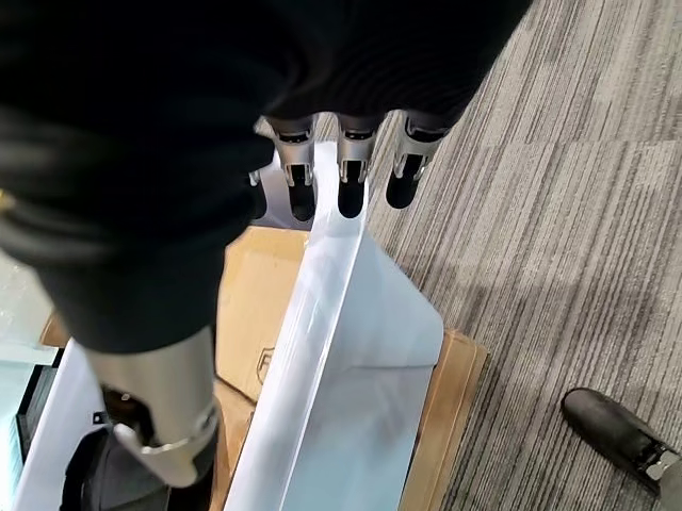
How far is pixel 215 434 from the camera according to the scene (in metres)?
0.089

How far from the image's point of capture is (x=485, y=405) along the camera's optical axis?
54.1cm

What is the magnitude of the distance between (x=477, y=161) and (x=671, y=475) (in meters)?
0.560

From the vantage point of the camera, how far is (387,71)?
0.225ft

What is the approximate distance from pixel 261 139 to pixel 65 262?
3.8cm

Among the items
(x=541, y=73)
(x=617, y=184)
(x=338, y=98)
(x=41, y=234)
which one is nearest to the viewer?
(x=41, y=234)

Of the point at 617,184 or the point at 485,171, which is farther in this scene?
the point at 485,171

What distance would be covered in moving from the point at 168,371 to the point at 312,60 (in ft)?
0.212

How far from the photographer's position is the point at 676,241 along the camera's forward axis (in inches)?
18.62

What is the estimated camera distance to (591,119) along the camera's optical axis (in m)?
0.586

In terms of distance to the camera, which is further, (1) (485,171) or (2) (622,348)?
(1) (485,171)

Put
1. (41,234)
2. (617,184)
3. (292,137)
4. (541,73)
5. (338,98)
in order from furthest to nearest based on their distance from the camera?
(541,73) > (617,184) > (292,137) > (338,98) > (41,234)

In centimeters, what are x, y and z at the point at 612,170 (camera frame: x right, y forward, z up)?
(46.7, 54.5, 16.5)

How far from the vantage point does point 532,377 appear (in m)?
0.518

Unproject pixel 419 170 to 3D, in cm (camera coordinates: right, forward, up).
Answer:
(4.1, 14.5, 4.4)

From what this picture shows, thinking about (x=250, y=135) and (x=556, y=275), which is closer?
(x=250, y=135)

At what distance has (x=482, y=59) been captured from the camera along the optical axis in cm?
6.8

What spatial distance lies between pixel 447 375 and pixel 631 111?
0.555m

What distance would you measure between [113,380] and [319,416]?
0.545ft

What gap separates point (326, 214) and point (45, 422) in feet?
1.120

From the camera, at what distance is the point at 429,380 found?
0.381 meters

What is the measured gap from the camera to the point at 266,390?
0.160m

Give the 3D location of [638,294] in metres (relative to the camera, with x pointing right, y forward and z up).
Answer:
(0.450, 0.480, -0.032)
